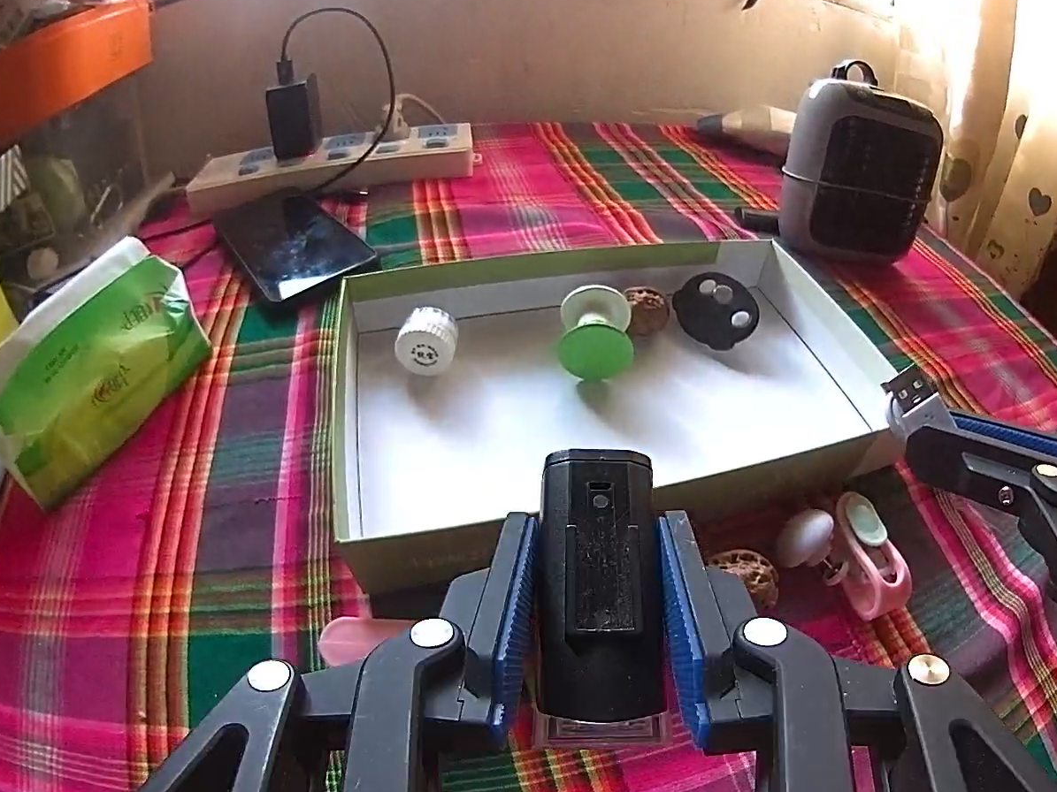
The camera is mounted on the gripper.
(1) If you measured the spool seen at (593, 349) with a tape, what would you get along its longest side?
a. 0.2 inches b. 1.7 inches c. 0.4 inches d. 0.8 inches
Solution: b
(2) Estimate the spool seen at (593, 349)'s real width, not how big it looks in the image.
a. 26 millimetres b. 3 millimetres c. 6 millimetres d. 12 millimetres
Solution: a
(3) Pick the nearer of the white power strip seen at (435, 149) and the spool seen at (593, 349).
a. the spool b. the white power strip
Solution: a
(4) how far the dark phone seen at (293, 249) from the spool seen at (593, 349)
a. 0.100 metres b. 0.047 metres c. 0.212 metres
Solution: c
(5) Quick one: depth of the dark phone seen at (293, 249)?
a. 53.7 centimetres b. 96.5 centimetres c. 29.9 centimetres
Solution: c
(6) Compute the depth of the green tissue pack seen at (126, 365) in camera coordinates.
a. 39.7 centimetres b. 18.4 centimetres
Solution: b
